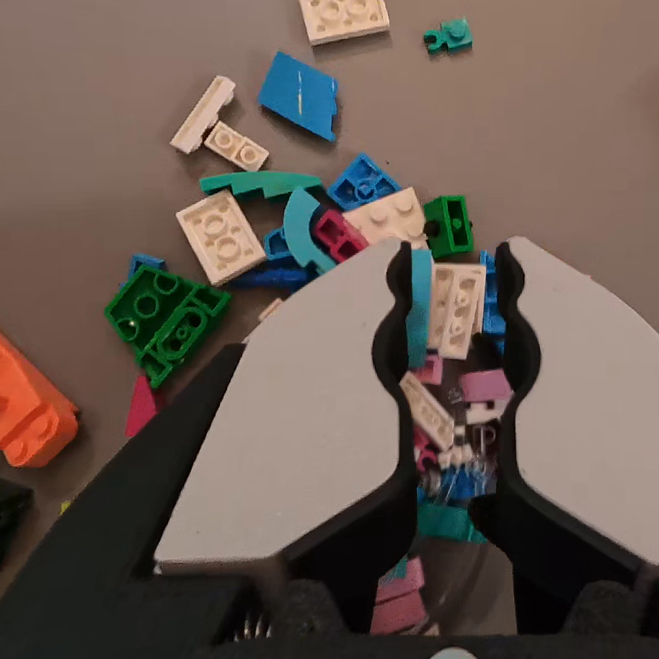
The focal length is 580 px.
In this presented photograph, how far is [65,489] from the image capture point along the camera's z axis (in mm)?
184

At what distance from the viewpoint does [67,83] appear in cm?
18.3

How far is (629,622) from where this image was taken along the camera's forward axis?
0.06 meters

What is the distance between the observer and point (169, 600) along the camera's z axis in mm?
68

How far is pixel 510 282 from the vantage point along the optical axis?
117mm

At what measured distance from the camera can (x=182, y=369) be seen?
0.18m

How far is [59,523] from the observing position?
0.08m

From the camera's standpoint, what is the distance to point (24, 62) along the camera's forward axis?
0.606ft

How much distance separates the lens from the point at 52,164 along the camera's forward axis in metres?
0.18
